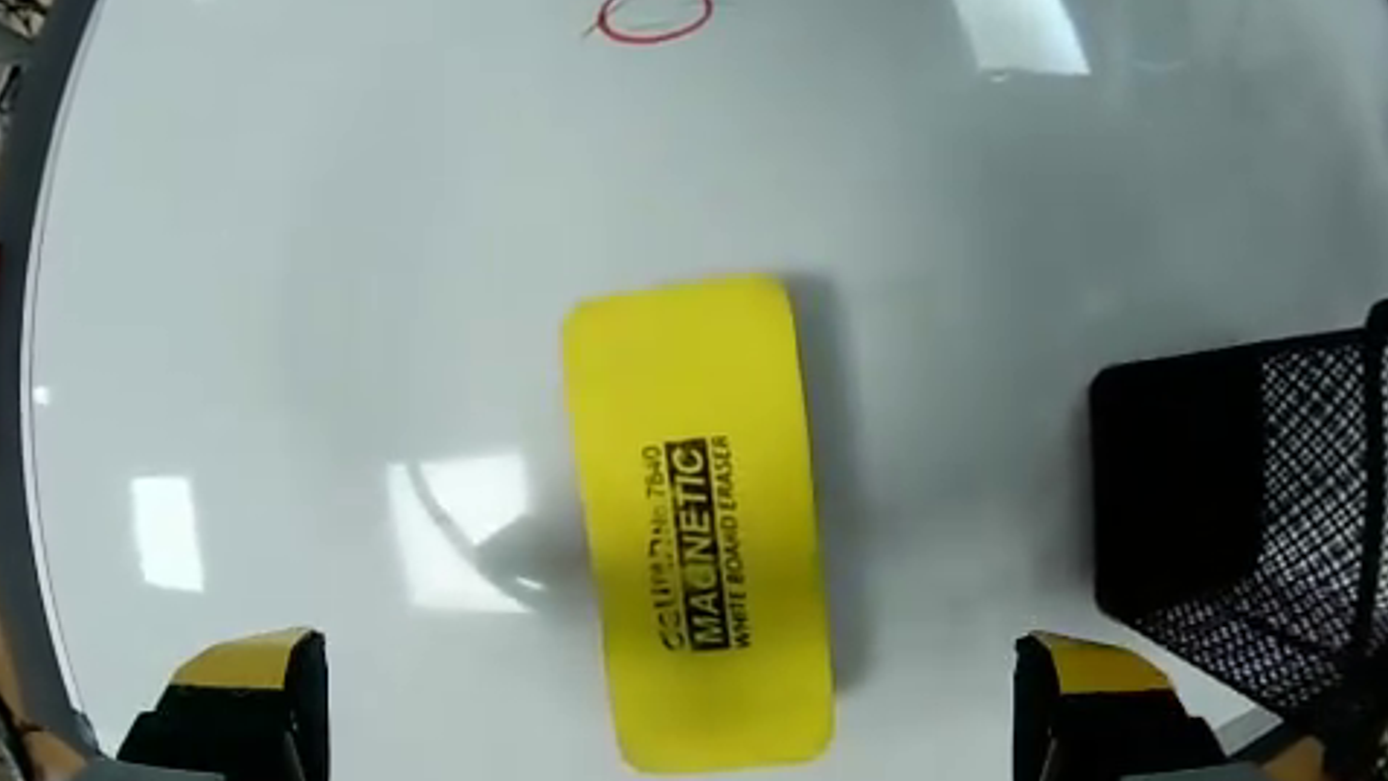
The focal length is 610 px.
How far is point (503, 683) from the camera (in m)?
0.15
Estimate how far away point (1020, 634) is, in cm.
13.8
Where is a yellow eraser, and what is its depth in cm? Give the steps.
Position in the image: (686, 393)
Endpoints: (591, 544), (815, 511)
Apparent size = √((815 - 591)² + (544 - 511)²) = 226 px
Real size ≈ 4.7 cm
Depth = focal length × real size / apparent size = 610 × 4.7 / 226 = 12.7 cm
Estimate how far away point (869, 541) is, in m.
0.14
